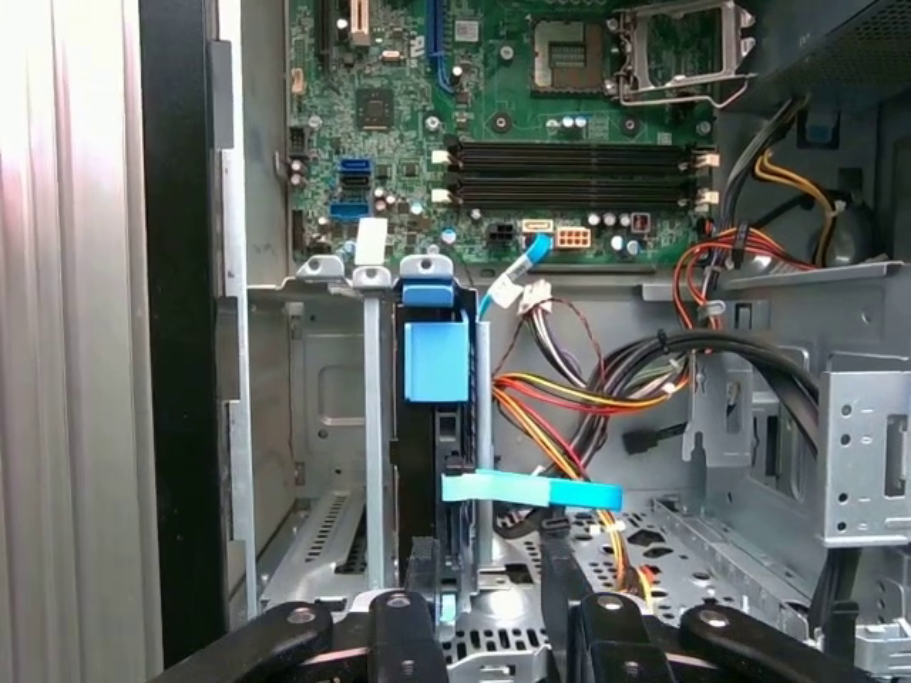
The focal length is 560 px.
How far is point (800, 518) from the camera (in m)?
0.252
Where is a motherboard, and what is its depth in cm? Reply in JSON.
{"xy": [473, 124], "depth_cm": 31.7}
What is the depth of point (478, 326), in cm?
19.3
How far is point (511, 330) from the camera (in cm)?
33.5
